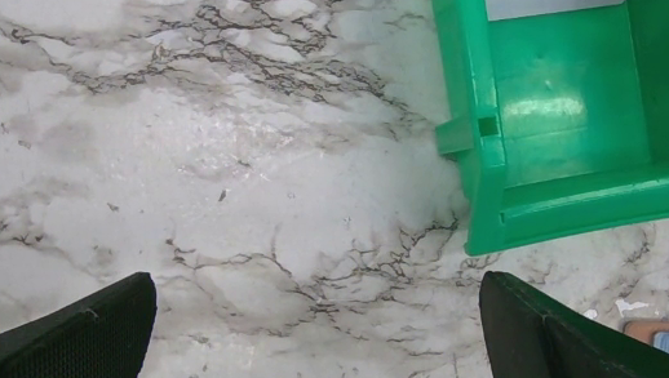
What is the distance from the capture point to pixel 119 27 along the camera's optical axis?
0.284 m

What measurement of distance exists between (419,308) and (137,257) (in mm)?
147

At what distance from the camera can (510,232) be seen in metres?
0.250

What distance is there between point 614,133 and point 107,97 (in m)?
0.258

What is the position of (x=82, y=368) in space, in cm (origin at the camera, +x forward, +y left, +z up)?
(10.5, 4.8, -3.4)

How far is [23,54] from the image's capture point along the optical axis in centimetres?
28.3

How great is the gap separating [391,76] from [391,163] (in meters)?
0.044

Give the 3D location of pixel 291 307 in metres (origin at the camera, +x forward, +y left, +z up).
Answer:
(0.286, 0.022, -0.061)

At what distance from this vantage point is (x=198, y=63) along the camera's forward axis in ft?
0.933

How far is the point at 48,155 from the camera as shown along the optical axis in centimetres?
28.4

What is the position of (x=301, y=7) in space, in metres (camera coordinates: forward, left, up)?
(0.285, 0.016, 0.091)

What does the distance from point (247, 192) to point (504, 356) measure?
18.2cm

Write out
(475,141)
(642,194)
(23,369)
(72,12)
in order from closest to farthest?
(23,369)
(475,141)
(642,194)
(72,12)

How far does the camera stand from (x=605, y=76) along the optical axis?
286 mm

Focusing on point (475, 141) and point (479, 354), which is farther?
point (479, 354)

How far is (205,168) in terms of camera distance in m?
0.285

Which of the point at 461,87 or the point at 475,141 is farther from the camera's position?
the point at 461,87

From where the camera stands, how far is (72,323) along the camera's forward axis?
103 mm

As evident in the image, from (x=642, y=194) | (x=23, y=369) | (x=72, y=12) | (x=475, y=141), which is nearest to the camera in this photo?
(x=23, y=369)

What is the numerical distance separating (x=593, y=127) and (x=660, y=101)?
0.105 feet

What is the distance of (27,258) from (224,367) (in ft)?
0.373

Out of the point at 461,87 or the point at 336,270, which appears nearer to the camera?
the point at 461,87

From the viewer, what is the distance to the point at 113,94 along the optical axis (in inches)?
11.18
